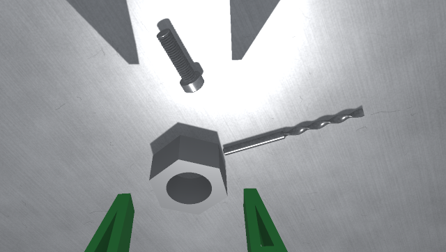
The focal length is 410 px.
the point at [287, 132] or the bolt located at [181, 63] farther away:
The point at [287, 132]
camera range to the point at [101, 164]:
199 millimeters
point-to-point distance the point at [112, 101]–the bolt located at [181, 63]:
39 millimeters
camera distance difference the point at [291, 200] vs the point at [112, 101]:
43 millimeters
